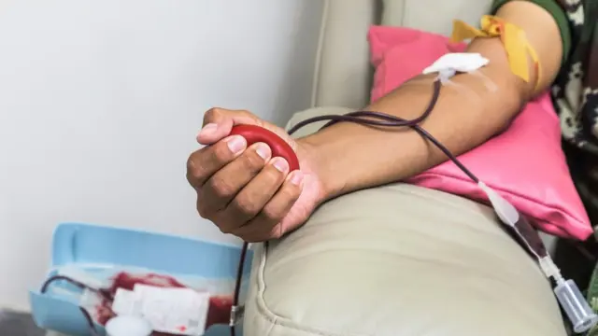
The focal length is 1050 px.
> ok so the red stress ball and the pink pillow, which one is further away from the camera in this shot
the pink pillow
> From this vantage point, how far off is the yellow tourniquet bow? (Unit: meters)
about 1.094 m
